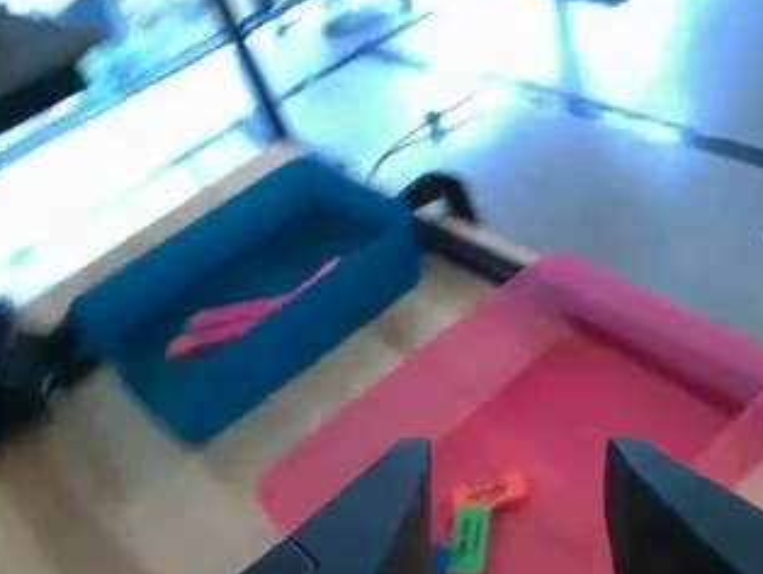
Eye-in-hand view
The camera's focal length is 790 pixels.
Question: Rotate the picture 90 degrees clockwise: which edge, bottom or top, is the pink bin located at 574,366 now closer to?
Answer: bottom

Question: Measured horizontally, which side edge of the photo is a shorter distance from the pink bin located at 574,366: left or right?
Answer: right

